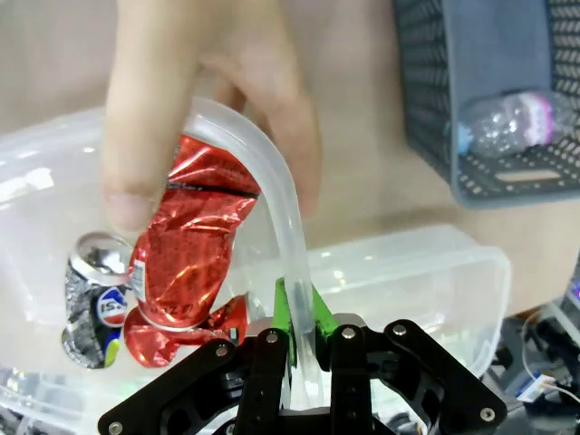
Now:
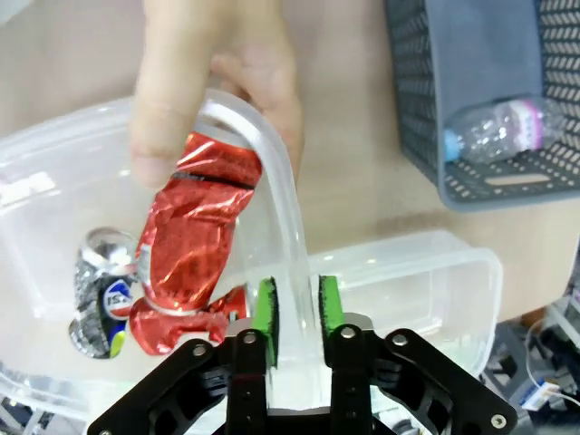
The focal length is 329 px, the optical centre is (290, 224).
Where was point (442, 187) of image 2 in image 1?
[455, 184]
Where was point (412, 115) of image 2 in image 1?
[421, 106]
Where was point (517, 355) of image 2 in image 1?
[513, 347]
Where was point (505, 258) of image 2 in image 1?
[509, 254]
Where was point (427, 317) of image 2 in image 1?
[430, 313]
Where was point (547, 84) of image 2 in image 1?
[556, 78]
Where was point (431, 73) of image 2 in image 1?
[445, 64]
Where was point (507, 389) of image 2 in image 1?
[503, 380]
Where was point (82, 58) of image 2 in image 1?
[72, 45]
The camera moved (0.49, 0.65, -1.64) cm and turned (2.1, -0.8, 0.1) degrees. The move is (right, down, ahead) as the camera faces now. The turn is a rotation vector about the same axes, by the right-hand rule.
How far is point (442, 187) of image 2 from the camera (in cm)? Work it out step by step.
Same point in image 1: (455, 184)
Lens distortion: too large to triangulate
Depth by eye ~ 21.7 cm
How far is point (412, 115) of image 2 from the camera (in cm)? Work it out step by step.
Same point in image 1: (421, 106)
Lens distortion: too large to triangulate
Depth by eye ~ 26.6 cm
